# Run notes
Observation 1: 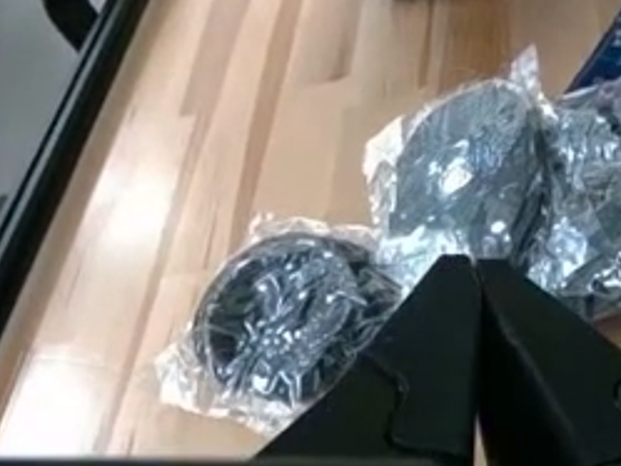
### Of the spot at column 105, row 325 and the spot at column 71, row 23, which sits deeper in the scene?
spot at column 71, row 23

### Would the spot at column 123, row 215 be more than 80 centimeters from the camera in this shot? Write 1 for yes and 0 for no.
0

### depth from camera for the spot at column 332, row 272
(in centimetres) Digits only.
33.2

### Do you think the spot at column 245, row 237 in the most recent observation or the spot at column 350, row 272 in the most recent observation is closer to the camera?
spot at column 350, row 272 in the most recent observation

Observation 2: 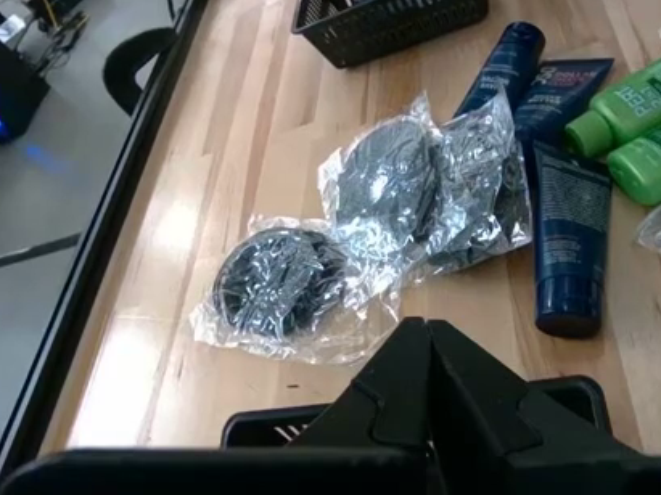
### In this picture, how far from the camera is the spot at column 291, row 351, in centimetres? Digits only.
30.1

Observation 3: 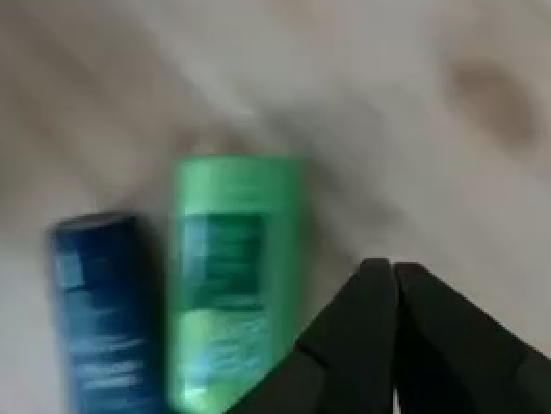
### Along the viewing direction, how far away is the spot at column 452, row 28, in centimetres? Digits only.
20.1

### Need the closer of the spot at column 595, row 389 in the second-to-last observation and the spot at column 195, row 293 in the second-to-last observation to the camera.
spot at column 595, row 389 in the second-to-last observation

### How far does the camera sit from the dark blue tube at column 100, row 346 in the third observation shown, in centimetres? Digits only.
21.2

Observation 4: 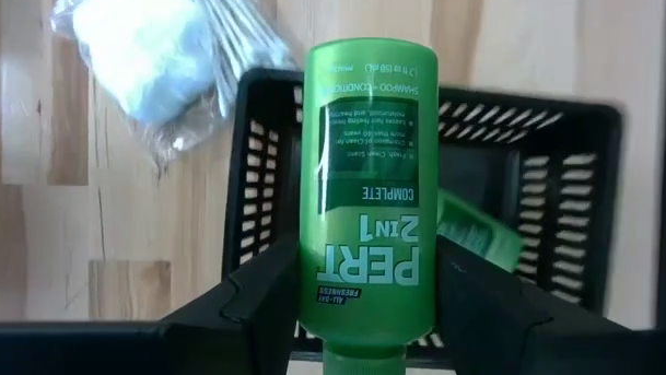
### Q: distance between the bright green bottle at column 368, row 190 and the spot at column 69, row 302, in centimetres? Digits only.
19.0

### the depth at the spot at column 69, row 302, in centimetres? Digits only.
18.6

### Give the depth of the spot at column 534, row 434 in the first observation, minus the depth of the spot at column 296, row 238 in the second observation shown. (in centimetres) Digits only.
-26.1

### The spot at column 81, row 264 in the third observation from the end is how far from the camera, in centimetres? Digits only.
43.9

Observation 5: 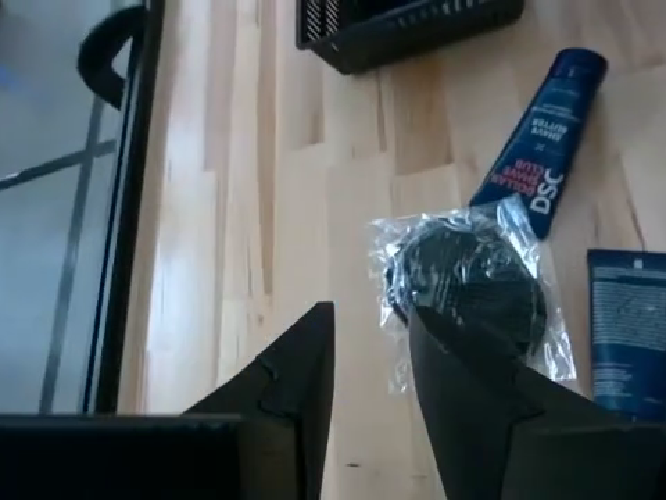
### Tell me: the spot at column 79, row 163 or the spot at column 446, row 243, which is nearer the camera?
spot at column 446, row 243

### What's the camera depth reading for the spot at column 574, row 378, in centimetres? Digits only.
22.2

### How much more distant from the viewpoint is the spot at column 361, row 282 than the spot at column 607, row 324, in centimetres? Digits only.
7.7

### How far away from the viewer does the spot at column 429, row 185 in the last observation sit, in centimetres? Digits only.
29.0

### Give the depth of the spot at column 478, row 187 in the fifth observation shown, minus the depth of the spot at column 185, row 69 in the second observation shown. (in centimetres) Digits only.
-31.9

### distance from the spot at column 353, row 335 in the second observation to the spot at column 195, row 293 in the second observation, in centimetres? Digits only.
13.9

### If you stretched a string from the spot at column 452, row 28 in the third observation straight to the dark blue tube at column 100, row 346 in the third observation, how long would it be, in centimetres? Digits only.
14.5

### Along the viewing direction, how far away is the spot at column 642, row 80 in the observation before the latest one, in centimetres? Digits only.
20.9

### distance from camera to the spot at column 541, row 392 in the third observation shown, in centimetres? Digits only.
6.3

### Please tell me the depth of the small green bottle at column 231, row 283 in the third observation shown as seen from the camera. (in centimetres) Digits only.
19.9

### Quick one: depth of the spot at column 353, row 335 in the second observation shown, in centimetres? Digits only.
28.7

